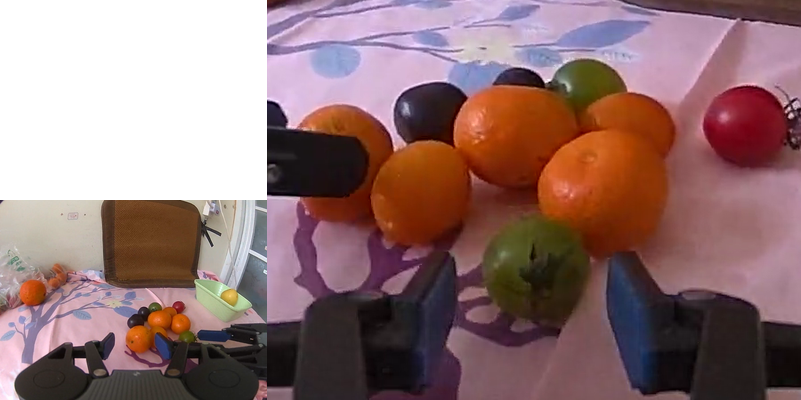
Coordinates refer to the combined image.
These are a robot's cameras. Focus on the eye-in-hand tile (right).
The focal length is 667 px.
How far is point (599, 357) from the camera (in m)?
0.158
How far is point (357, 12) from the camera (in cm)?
38.8
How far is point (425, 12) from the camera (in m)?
0.381
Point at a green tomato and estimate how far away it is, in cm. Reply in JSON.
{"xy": [535, 268], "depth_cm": 16.3}
